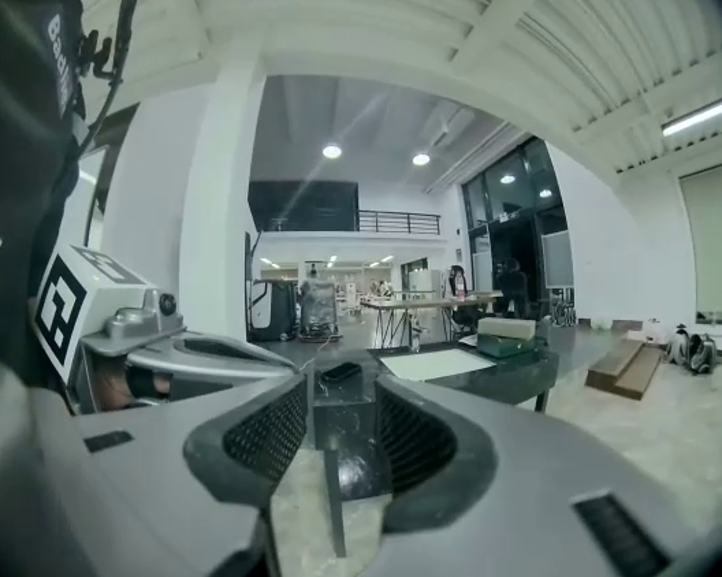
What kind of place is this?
It is a large indoor room with white walls, a high ceiling and an upper level with a railing.
The white sheet near x=438, y=364 and the spot near x=507, y=382: distance, in meters? Round it. Digits only.
0.3
how far the spot at x=430, y=168 from the spot at x=363, y=96
Give it in meters. Round it. Digits only.
3.8
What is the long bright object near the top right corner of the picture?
A ceiling light
Measure how far the spot at x=297, y=207 and the spot at x=282, y=230 are from each other. Give it in meters. Round it. Digits only.
0.9
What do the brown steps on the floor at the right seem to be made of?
Wood
What is the depth value of the white sheet near x=438, y=364, in meters? Round it. Digits only.
0.8
